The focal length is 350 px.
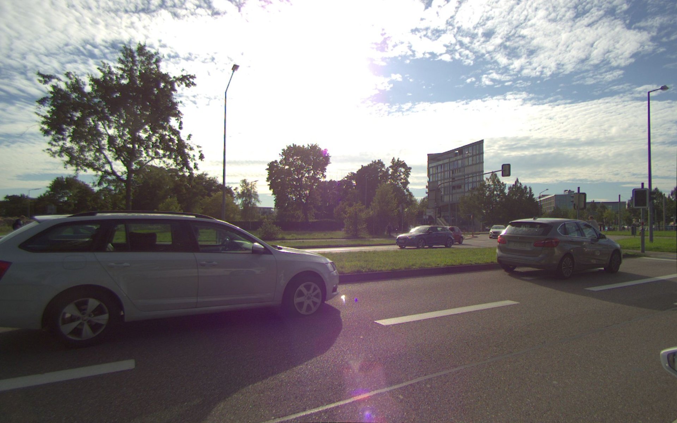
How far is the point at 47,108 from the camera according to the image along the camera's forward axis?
1746 cm

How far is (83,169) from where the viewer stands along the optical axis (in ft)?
67.4

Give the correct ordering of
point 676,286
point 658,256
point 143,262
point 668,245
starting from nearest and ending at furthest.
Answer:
point 143,262
point 676,286
point 658,256
point 668,245

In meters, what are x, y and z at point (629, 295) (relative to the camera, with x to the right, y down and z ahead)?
(5.79, 1.57, 6.97)

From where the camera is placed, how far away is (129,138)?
19162 mm

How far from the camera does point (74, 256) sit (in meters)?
3.85

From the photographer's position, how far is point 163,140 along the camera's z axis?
20.3 meters

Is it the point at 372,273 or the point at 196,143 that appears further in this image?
the point at 196,143

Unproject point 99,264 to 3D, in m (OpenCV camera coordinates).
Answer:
(-2.72, 0.55, 3.91)

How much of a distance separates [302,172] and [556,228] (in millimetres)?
70788

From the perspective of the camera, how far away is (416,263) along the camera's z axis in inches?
375

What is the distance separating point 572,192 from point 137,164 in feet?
82.8

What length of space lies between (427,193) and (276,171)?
51.4m

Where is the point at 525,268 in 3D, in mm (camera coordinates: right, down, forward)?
(5400, 1537, 10151)

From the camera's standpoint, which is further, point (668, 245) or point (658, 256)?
point (668, 245)

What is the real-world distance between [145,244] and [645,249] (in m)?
22.4

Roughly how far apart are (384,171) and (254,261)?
71738mm

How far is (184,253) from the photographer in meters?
4.39

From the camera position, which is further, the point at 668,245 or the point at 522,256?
the point at 668,245

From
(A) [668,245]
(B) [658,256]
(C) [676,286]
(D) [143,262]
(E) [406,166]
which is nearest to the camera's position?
(D) [143,262]

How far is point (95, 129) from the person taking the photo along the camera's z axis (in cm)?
1944

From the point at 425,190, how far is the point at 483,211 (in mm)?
50076

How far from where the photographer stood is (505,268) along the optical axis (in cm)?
1014
